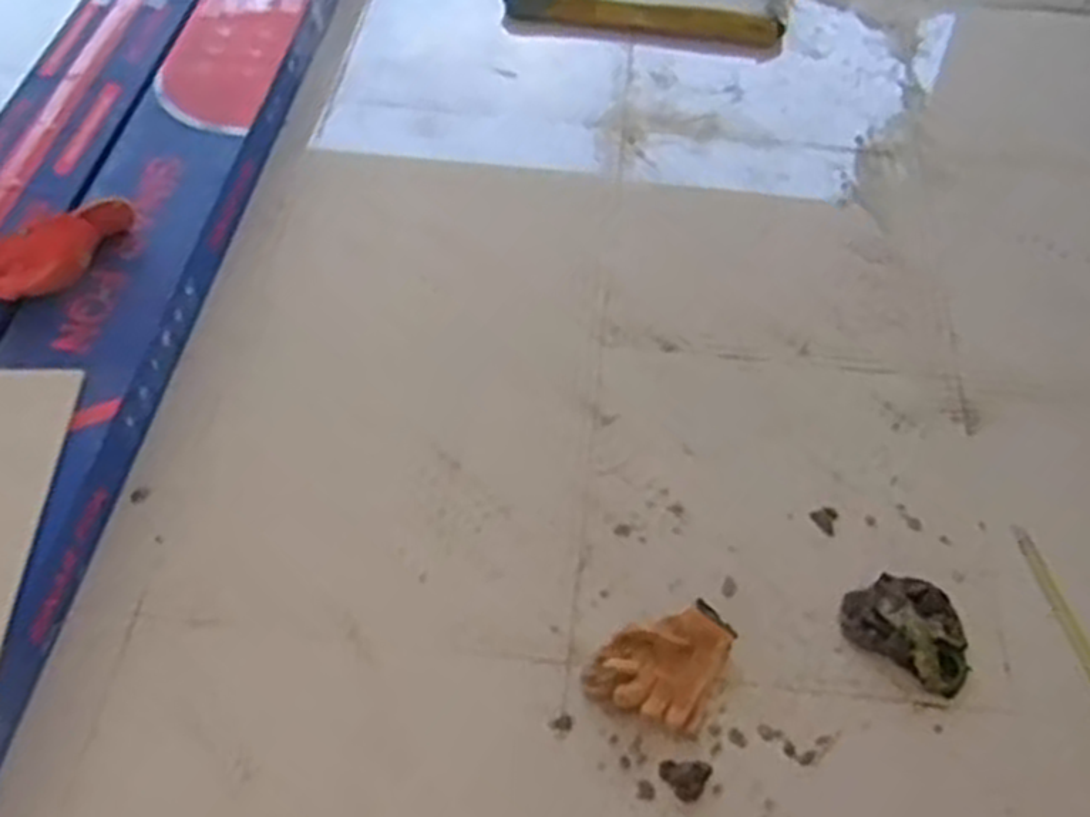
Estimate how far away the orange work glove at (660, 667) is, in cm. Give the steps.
Opposite edges: (699, 598), (645, 717)
Physical size ~ 18.1 cm
Apparent size = sqrt((699 - 645)**2 + (717 - 598)**2) = 131 px
Focal length ~ 1130 px
Depth = focal length * physical size / apparent size = 1130 * 18.1 / 131 = 156.1 cm
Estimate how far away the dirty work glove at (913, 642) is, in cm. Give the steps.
Opposite edges: (844, 594), (968, 672)
Physical size ~ 20.8 cm
Apparent size = sqrt((968 - 844)**2 + (672 - 594)**2) = 146 px
Depth = focal length * physical size / apparent size = 1130 * 20.8 / 146 = 161.0 cm
